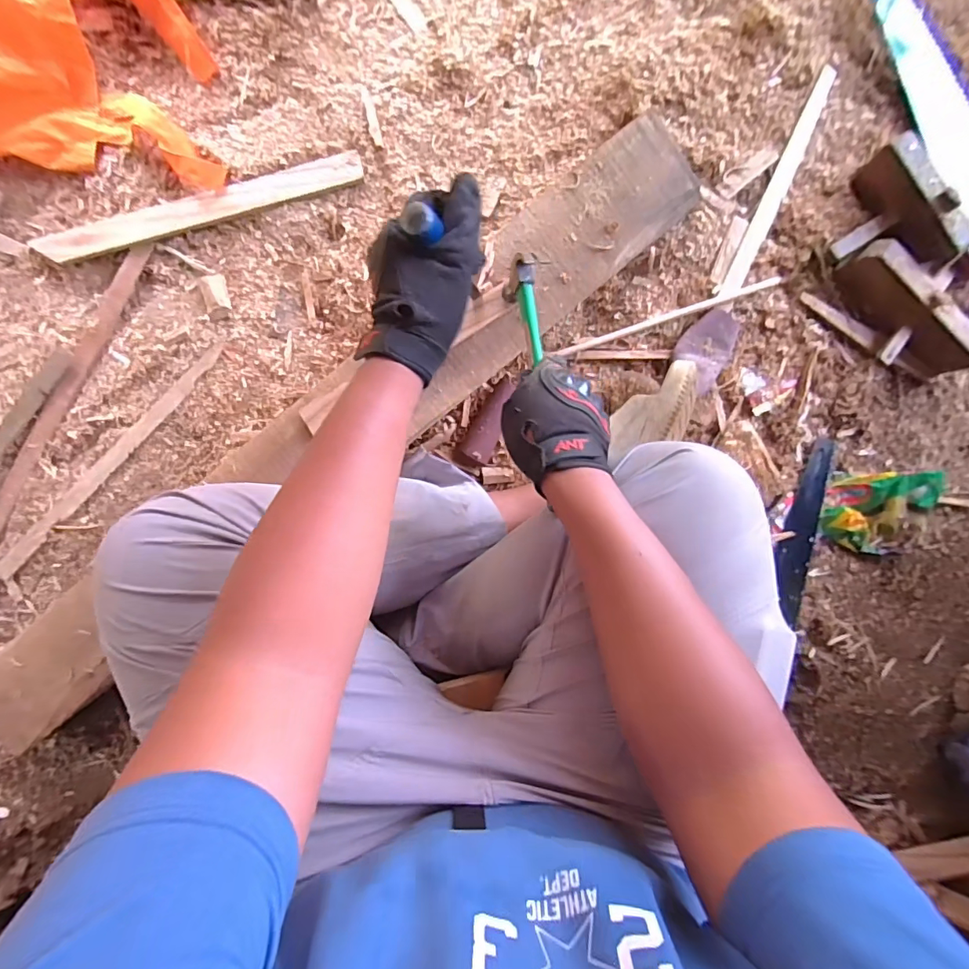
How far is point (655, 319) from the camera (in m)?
0.593
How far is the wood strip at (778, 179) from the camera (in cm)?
58.6
